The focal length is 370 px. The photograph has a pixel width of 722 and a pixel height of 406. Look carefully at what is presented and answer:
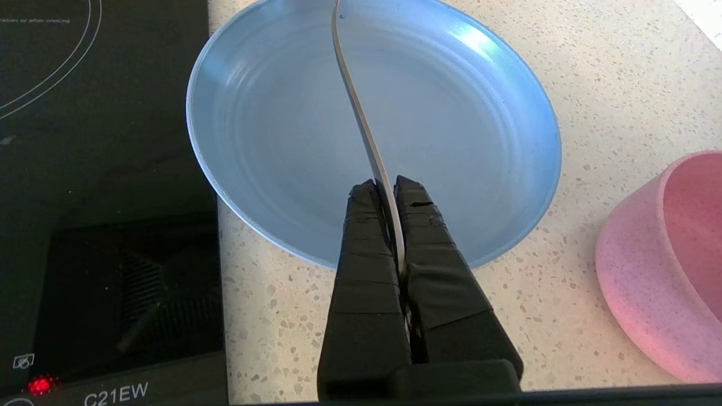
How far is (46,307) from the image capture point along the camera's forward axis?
148 mm

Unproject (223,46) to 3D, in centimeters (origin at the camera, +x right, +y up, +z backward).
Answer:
(-7.4, 8.7, -19.7)

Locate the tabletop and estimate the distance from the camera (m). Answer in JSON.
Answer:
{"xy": [620, 84], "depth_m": 0.283}

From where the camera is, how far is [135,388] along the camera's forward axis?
0.140 m

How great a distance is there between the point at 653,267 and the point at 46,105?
0.988 ft

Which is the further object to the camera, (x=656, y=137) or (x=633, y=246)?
(x=656, y=137)

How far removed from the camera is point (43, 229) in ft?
0.532

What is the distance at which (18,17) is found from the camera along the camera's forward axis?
0.708 feet

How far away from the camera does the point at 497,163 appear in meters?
0.216

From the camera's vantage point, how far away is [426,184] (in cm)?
20.5

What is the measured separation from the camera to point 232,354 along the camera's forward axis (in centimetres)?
15.5

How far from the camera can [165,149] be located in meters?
0.190

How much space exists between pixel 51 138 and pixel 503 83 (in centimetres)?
25.4

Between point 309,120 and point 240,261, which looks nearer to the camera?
point 240,261

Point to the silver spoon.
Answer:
(355,101)

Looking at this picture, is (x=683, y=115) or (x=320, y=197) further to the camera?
(x=683, y=115)

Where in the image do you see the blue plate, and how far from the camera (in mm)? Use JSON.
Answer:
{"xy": [271, 129], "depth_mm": 202}

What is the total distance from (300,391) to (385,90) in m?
0.175

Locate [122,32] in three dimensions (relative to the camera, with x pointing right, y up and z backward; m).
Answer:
(-0.146, 0.107, -0.222)

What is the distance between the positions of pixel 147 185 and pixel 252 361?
3.92 inches
